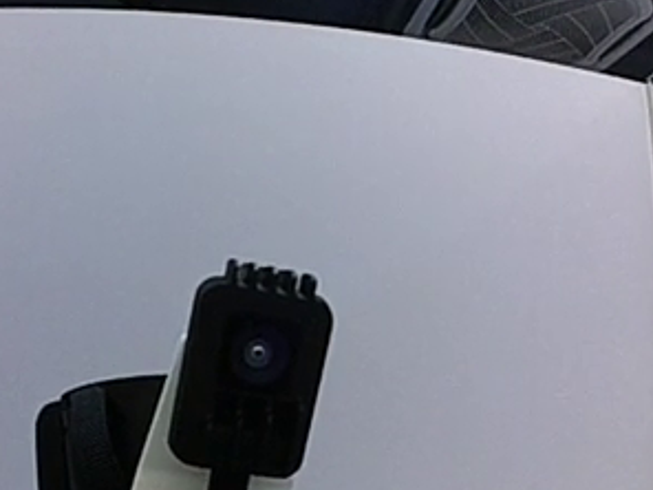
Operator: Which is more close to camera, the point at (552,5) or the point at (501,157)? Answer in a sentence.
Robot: The nearer to the camera, of the point at (552,5) and the point at (501,157), is the point at (501,157).
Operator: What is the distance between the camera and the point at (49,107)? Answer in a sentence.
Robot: The distance between the lens and the point at (49,107) is 28.3 inches.
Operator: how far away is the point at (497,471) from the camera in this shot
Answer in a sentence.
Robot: The distance between the lens and the point at (497,471) is 28.2 inches.
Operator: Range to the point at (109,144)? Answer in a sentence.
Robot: As far as I can tell, the point at (109,144) is 28.4 inches from the camera.
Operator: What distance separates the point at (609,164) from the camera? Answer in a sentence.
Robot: The point at (609,164) has a depth from the camera of 32.4 inches.
